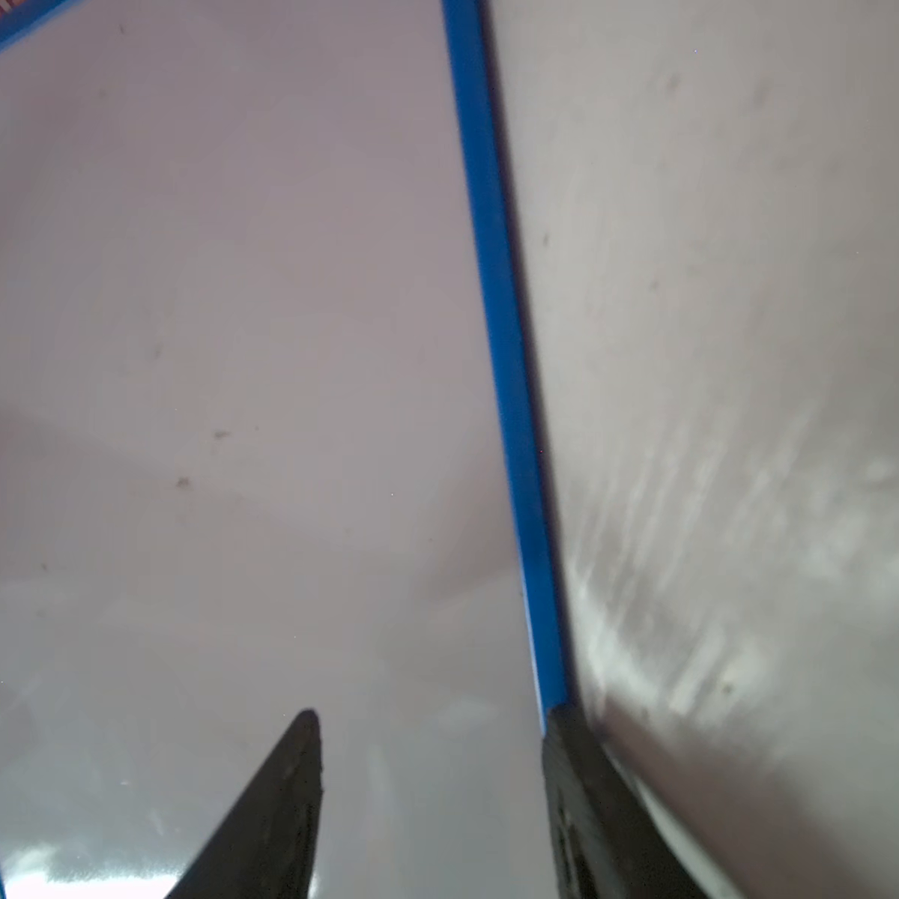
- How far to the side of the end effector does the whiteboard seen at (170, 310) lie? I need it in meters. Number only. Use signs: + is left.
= +0.06
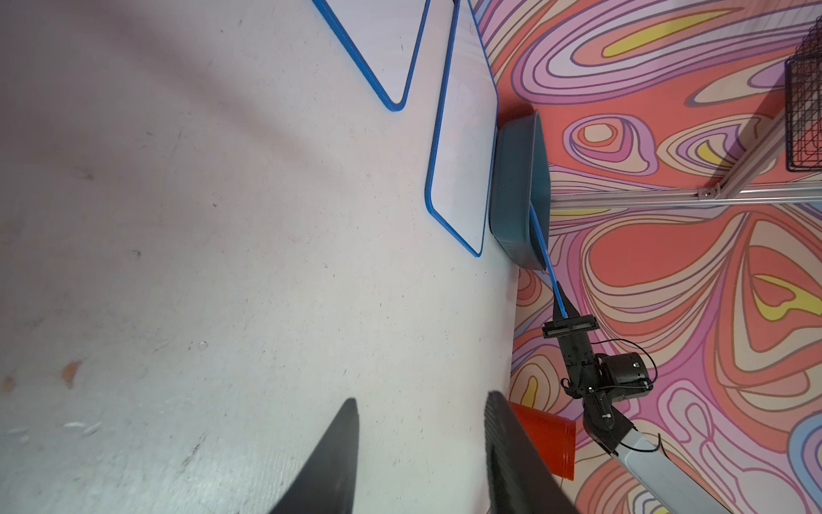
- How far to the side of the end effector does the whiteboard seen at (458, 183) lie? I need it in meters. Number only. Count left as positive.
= -0.06
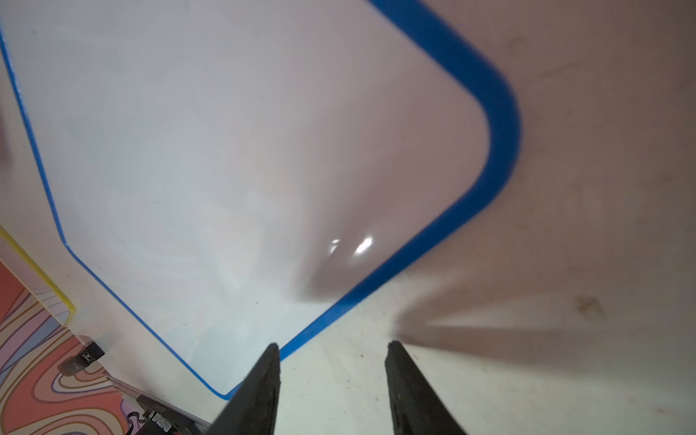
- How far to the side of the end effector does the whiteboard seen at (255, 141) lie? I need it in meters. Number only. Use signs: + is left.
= +0.03
